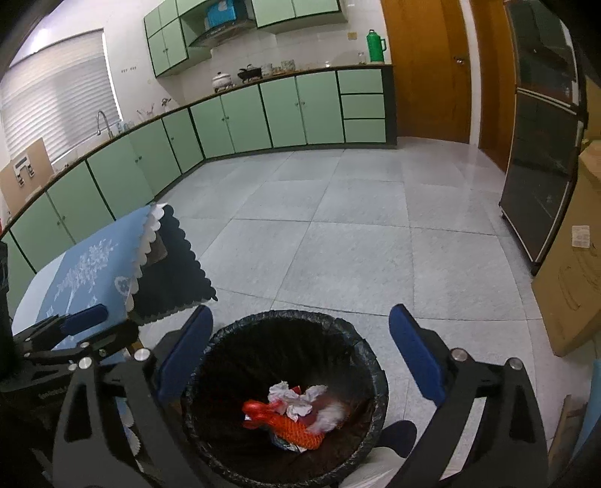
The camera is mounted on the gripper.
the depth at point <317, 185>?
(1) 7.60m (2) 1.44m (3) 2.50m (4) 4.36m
(2)
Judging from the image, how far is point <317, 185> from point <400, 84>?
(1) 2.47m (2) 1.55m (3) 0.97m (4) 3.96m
(2)
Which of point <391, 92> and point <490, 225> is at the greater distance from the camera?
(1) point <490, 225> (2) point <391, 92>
(2)
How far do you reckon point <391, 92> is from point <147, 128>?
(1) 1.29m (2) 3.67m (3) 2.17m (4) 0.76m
(3)
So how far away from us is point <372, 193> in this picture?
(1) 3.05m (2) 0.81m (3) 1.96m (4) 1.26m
(4)
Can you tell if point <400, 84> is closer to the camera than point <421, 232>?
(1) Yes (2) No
(2)
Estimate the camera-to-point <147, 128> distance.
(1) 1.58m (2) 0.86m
(1)
